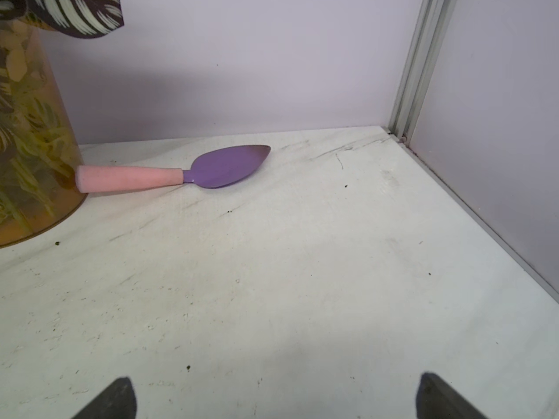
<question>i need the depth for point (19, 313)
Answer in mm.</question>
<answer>215 mm</answer>
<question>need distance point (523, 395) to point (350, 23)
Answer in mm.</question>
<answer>440 mm</answer>
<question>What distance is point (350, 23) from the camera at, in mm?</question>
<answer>435 mm</answer>
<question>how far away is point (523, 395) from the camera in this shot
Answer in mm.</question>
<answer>198 mm</answer>
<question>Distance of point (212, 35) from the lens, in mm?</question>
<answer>402 mm</answer>
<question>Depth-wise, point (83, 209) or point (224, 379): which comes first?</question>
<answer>point (224, 379)</answer>
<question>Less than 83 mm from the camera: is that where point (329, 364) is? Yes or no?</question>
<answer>no</answer>
